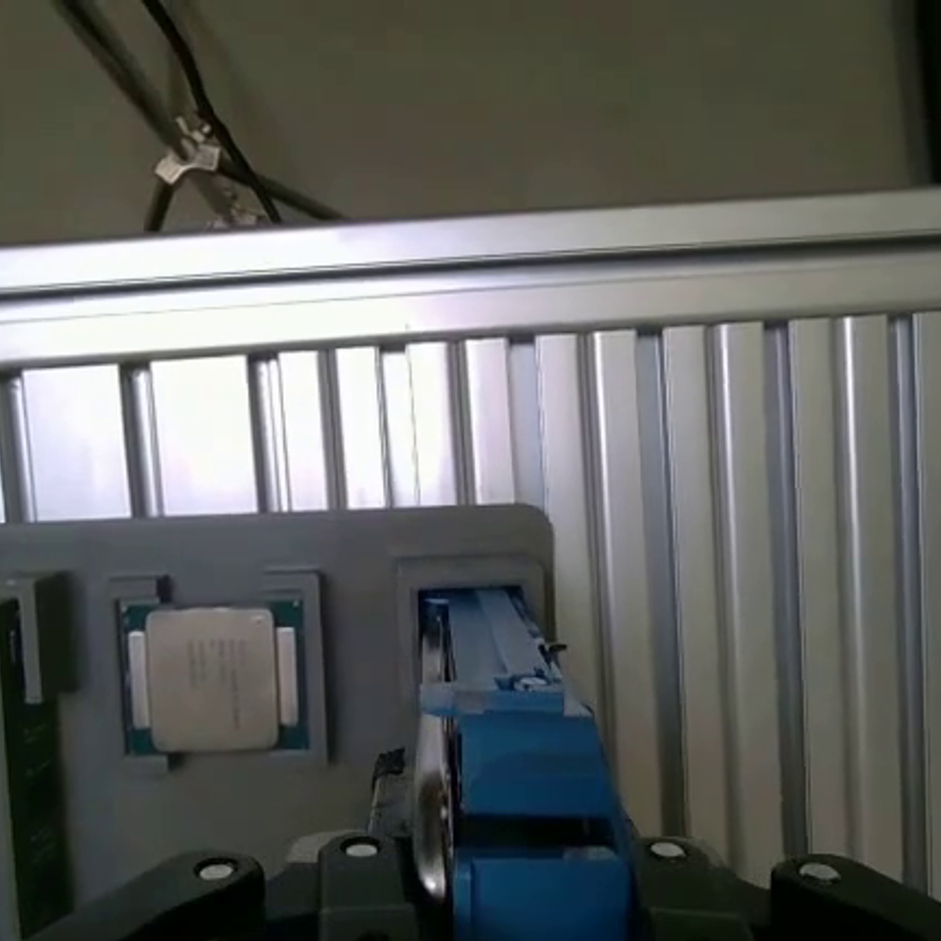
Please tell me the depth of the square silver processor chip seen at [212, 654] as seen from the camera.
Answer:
25.5 centimeters
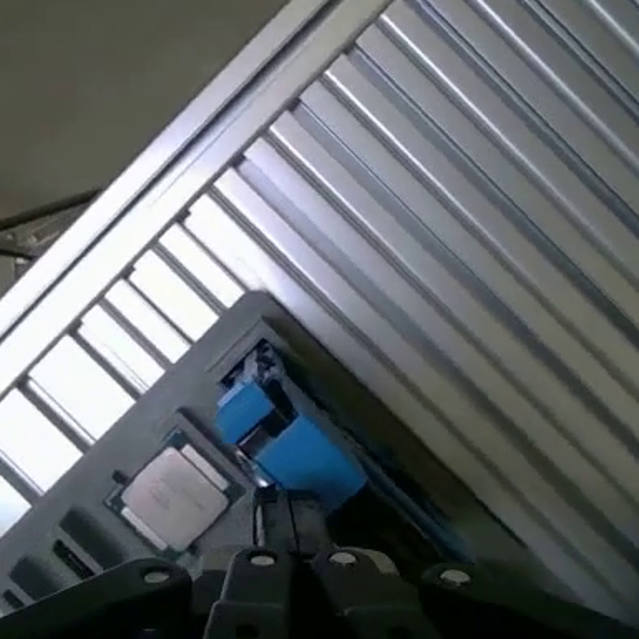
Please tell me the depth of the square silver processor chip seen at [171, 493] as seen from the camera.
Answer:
32.2 centimeters
